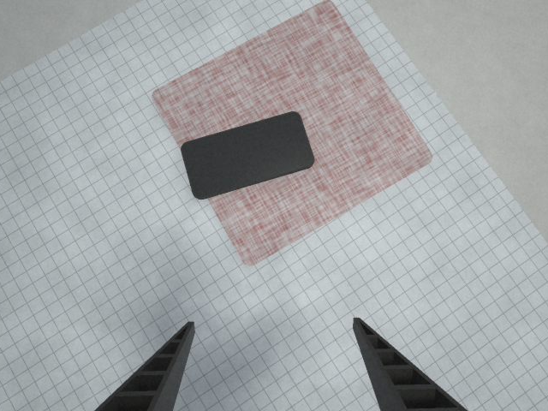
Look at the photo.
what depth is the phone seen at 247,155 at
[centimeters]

39.2 centimeters from the camera.

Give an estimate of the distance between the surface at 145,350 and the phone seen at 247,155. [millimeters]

roughly 261 millimeters

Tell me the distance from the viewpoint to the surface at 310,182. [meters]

Looks like 0.397 meters.

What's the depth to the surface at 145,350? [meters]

Its depth is about 0.373 meters.

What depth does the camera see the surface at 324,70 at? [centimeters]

Approximately 41.6 centimeters.

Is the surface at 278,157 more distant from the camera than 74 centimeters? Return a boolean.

false

